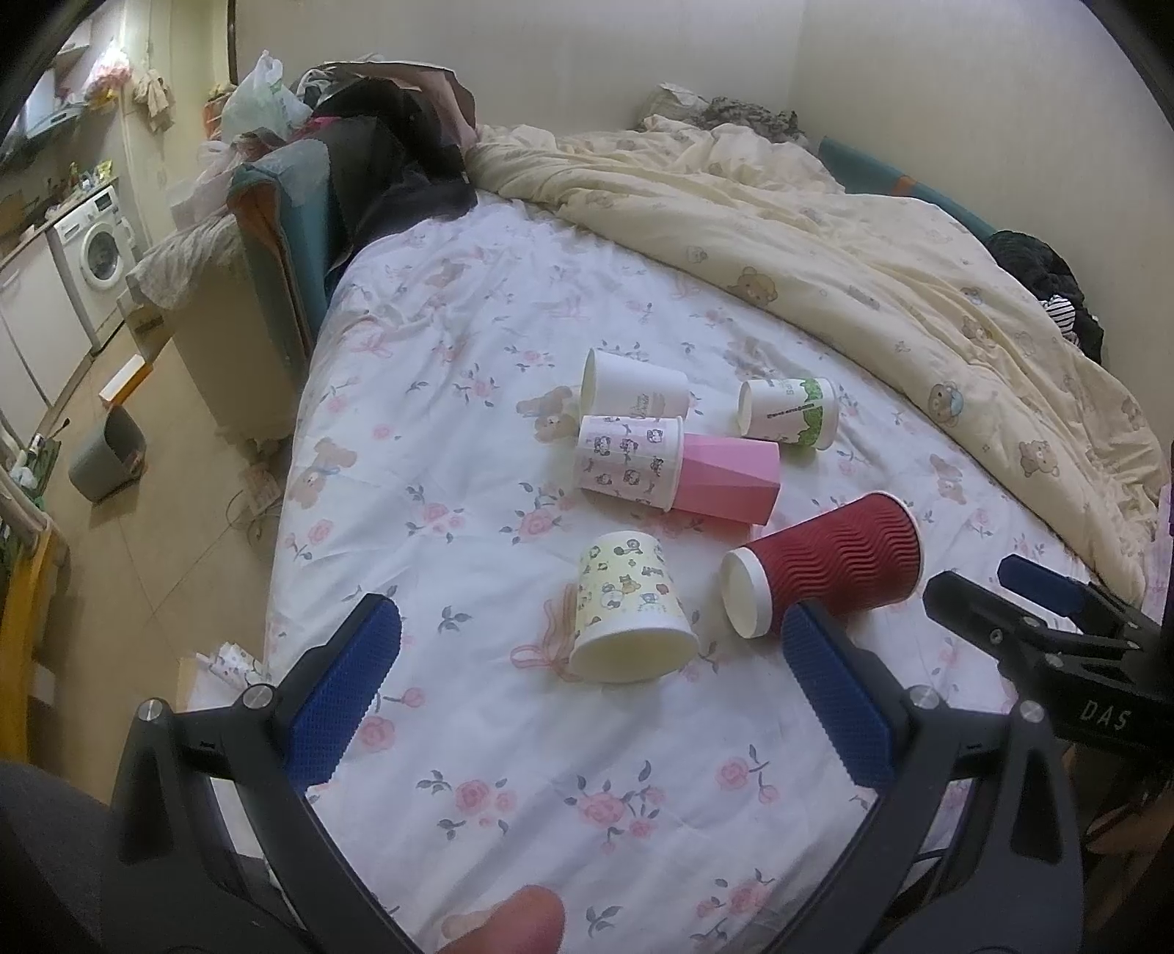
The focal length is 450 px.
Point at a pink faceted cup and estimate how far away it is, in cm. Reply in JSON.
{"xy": [731, 478], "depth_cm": 30.5}
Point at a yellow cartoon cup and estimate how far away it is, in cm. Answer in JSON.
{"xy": [632, 610], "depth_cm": 21.9}
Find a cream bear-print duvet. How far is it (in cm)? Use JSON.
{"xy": [881, 243], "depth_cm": 67.2}
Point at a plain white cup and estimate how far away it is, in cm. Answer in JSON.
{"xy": [635, 386], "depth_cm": 35.2}
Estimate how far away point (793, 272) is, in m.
0.51
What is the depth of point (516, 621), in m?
0.27
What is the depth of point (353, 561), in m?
0.27
